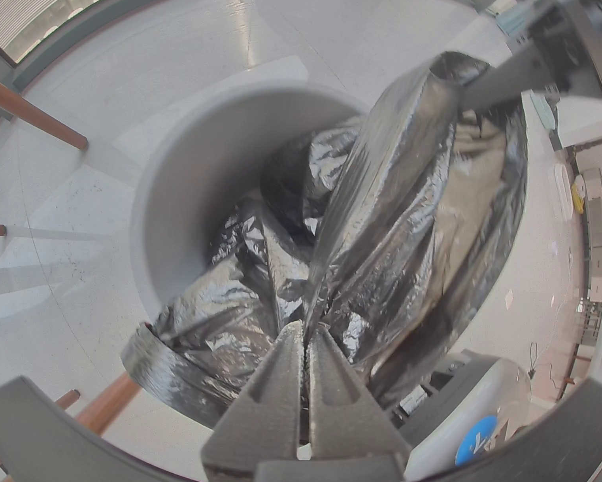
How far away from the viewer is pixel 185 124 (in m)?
0.11

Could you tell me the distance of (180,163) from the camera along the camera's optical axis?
0.12m

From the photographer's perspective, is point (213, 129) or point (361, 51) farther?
point (361, 51)

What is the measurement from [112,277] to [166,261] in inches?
11.92

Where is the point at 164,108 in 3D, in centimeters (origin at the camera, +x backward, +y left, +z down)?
(-30.6, 27.0, -25.4)

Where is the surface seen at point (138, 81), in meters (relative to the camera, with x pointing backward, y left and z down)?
(-0.285, 0.350, -0.330)

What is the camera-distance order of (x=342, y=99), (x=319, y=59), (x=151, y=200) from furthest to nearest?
(x=319, y=59), (x=342, y=99), (x=151, y=200)

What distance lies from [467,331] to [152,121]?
96.3 cm

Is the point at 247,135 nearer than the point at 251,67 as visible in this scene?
Yes

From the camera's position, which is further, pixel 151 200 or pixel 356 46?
pixel 356 46

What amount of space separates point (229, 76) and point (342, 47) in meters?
0.32

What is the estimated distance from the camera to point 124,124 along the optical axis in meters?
0.29

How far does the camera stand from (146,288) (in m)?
0.11

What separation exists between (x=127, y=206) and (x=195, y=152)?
29.3 centimetres

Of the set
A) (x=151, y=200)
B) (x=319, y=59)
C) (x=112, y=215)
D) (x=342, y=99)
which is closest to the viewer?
(x=151, y=200)

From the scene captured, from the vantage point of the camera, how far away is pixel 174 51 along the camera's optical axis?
0.984 feet

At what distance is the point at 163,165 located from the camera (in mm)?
109

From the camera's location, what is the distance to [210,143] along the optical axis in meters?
0.14

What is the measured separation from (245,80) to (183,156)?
0.36m

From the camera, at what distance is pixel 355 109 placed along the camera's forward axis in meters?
0.14

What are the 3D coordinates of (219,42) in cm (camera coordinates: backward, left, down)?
(-32.4, 18.7, -45.0)

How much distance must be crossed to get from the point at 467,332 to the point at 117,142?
1005 millimetres

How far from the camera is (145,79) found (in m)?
0.29
